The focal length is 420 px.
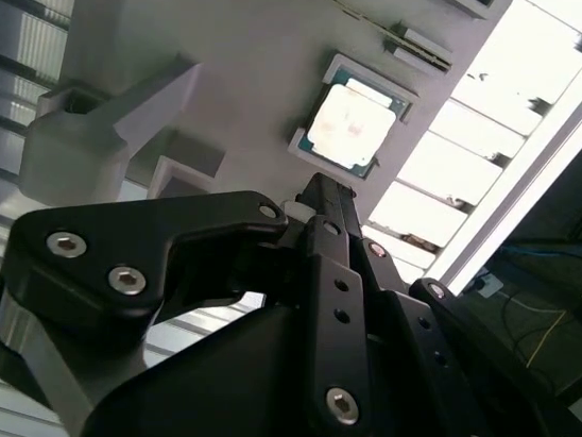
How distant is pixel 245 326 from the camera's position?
0.080 m

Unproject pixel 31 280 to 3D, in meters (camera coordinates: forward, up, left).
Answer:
(0.067, -0.010, 0.041)

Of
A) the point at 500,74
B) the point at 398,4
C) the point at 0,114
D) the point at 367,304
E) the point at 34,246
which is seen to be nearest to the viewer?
the point at 34,246

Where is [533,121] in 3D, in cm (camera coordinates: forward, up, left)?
(26.5, 6.2, -15.6)

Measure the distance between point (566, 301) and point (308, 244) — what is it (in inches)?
59.76

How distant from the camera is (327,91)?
242 millimetres

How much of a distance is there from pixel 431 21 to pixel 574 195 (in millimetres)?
1155

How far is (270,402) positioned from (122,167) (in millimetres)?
104

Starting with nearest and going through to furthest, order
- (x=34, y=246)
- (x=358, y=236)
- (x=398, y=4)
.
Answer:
(x=34, y=246) < (x=358, y=236) < (x=398, y=4)

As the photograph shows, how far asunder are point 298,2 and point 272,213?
16.7 centimetres

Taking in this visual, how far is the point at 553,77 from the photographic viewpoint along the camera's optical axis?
0.252 m

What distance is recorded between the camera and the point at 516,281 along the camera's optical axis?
1291mm

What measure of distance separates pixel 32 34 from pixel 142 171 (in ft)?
0.332

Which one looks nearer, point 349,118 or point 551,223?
point 349,118

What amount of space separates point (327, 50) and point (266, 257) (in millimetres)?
175

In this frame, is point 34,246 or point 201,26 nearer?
point 34,246

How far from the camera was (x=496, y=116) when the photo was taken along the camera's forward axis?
0.869ft

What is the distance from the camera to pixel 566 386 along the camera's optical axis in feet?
5.128

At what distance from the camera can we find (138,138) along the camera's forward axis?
0.597 feet

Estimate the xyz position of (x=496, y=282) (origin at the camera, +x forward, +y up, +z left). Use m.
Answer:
(1.305, -0.201, -0.648)

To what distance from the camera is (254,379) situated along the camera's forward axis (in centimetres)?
6.9

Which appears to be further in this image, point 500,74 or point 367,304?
point 500,74

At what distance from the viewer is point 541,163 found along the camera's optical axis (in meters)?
0.279
